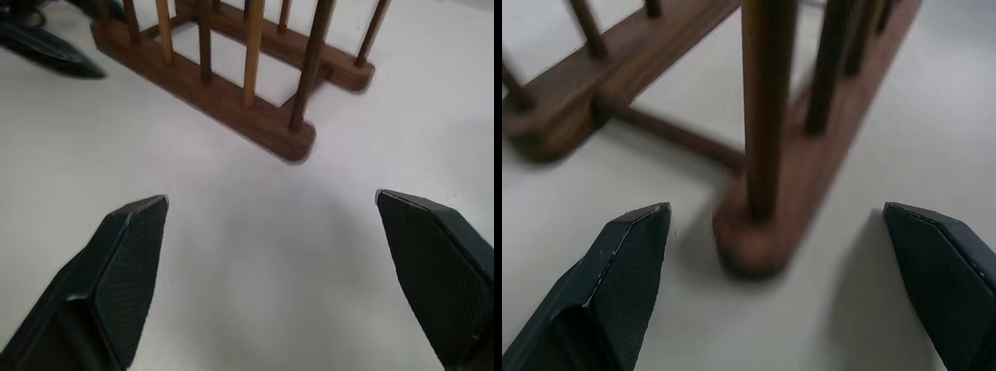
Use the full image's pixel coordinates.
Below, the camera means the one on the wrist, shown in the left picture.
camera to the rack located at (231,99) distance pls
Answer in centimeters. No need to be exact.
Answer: 21 cm
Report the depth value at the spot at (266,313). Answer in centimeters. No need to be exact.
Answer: 14 cm
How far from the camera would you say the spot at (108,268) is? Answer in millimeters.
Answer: 61 mm
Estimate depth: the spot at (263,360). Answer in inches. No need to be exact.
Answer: 5 in
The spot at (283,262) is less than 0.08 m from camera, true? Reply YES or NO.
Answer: NO
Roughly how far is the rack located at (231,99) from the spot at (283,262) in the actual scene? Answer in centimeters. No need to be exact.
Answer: 12 cm
